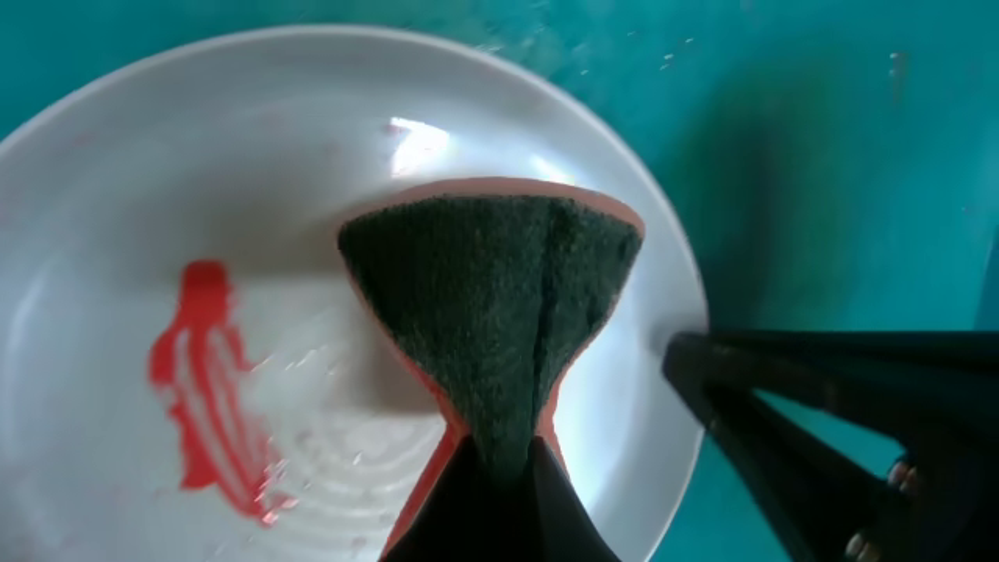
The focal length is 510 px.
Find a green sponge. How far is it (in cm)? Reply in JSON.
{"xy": [490, 272], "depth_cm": 8.8}
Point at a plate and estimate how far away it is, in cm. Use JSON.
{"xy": [192, 398], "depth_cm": 12.8}
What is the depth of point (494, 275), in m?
0.088
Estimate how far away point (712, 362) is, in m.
0.140
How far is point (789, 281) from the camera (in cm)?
17.9
